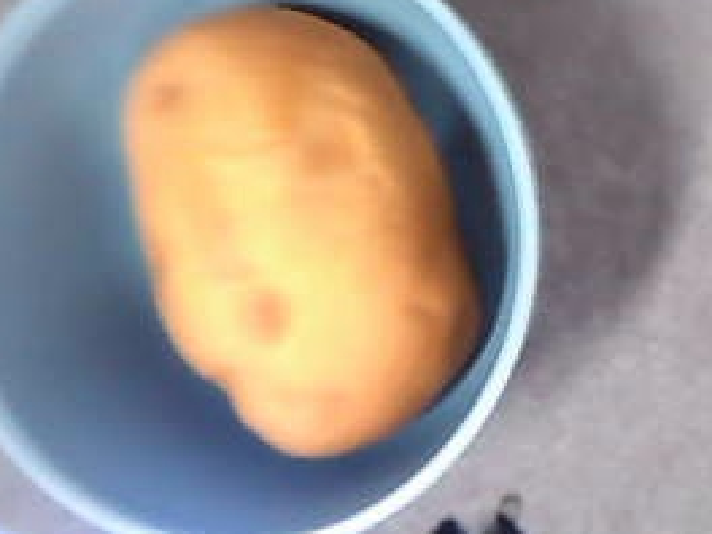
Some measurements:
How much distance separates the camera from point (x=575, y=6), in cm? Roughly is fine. 27
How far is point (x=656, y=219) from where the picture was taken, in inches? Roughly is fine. 10
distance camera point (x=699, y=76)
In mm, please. 263
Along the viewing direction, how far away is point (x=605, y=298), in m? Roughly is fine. 0.27
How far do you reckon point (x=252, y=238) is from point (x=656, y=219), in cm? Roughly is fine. 9
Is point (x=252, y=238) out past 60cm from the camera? No
